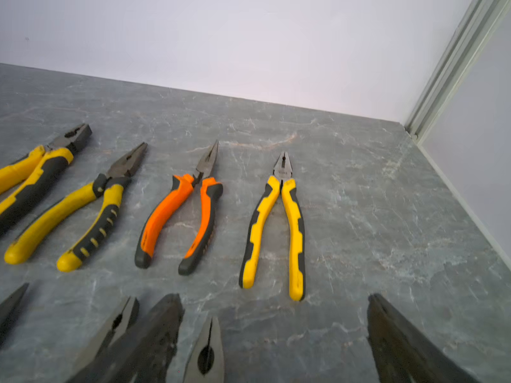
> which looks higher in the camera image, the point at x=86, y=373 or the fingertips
the fingertips
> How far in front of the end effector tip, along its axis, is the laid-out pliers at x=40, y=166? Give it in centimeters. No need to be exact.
14
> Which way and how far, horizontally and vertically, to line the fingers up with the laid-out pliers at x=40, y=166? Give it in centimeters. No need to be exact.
left by 24, then up by 1
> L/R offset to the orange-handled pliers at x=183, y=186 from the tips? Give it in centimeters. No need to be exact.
left by 9
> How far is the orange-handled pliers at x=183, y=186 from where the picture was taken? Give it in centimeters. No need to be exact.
22
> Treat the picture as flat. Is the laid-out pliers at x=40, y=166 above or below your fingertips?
above
